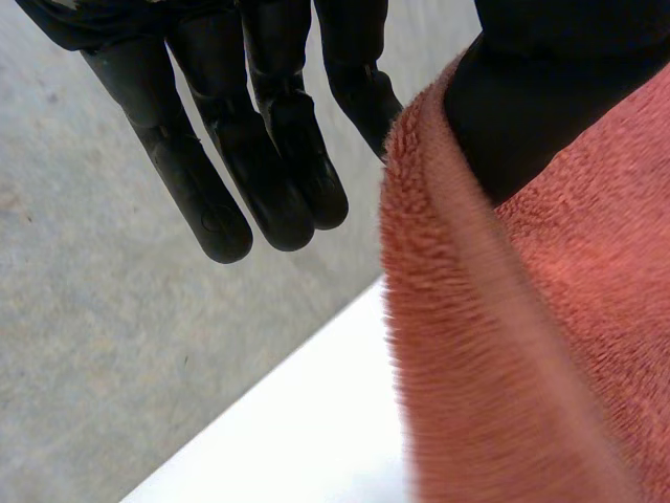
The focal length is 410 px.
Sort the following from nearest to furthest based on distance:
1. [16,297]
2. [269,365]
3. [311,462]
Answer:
[311,462], [16,297], [269,365]

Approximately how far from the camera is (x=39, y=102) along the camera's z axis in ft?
1.72

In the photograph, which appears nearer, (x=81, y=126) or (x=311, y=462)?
(x=311, y=462)

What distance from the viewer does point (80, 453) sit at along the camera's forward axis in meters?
0.55

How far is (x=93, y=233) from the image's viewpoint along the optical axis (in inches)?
21.81

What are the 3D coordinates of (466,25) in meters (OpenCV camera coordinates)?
(0.262, -0.462, 0.822)

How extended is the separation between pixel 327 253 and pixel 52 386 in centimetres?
43.1

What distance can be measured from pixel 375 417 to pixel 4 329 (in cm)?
47.4

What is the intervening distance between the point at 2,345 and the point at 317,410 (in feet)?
1.33

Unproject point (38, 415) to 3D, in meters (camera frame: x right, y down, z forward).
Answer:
(-0.388, 0.209, 0.531)

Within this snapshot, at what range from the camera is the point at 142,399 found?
22.95 inches

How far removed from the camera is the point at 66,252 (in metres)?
0.54

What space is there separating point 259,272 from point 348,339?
0.18 meters

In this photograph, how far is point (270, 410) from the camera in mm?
550

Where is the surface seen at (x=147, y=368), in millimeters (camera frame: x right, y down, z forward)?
(-270, 162, 584)

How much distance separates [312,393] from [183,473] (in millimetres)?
205

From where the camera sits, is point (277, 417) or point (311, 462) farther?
point (277, 417)

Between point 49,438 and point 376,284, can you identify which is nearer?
point 49,438

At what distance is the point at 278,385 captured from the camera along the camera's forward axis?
0.60m

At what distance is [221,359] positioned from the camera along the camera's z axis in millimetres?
629

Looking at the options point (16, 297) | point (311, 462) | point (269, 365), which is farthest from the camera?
point (269, 365)

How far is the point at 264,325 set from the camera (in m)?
0.66
